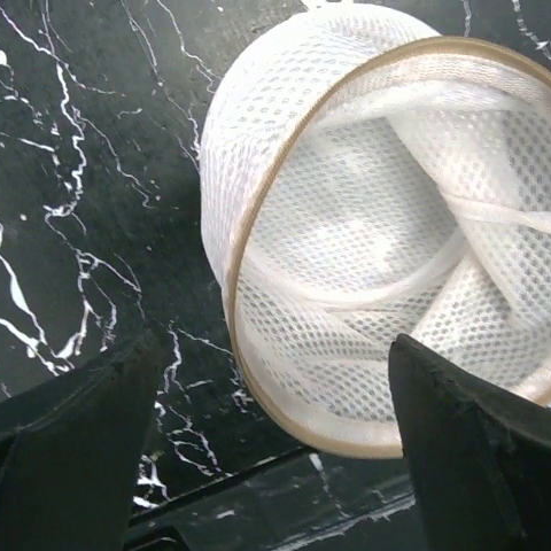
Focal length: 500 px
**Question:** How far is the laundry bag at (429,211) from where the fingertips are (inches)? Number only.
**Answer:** 6.6

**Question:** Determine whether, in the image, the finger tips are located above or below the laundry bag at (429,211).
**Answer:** below

